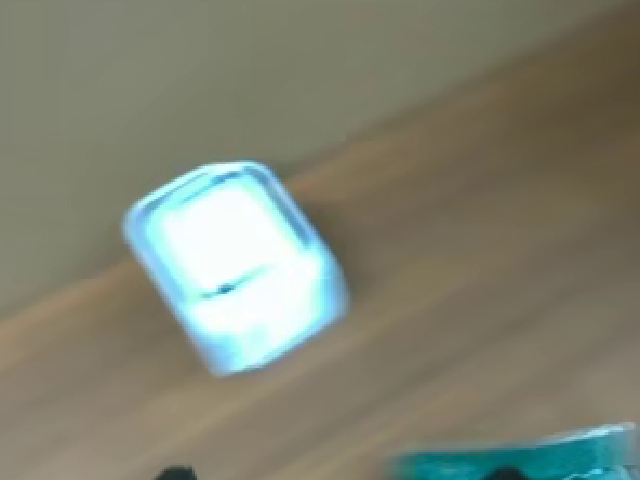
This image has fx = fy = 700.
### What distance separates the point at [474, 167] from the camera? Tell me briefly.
The camera sees the point at [474, 167] at a depth of 0.597 m.

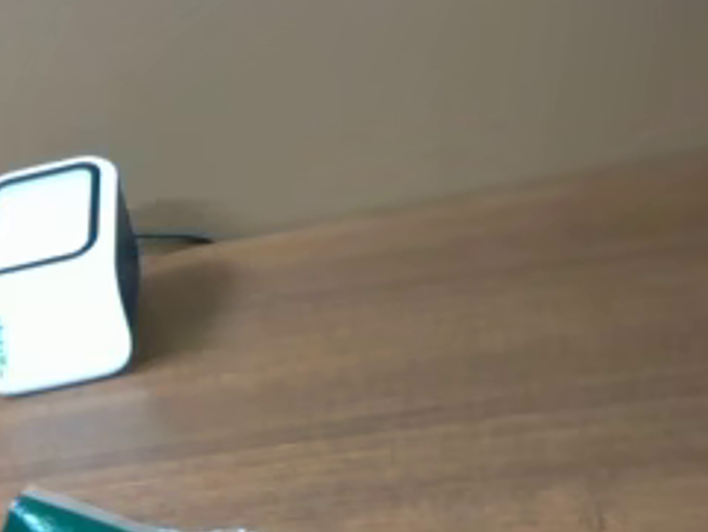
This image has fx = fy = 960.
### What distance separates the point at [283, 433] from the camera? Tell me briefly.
The camera sees the point at [283, 433] at a depth of 0.433 m.

